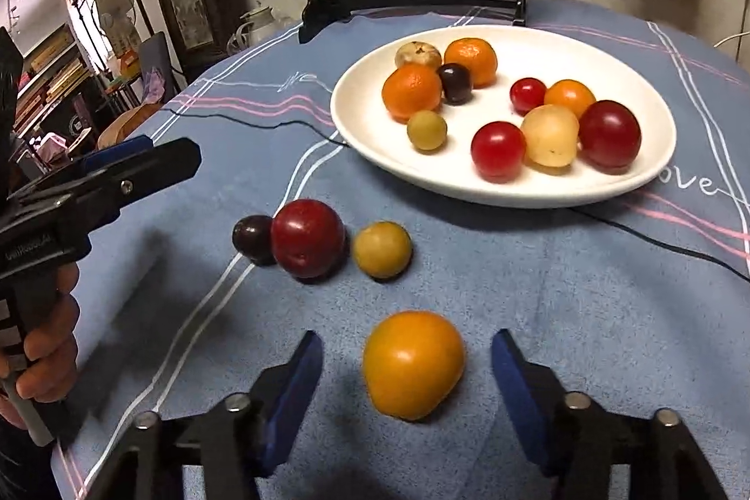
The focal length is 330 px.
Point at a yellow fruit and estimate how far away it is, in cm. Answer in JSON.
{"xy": [413, 353], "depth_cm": 10.6}
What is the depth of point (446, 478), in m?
0.105
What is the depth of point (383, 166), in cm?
16.5
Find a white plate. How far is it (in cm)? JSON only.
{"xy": [551, 58], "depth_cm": 25.8}
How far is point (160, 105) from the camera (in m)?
1.358
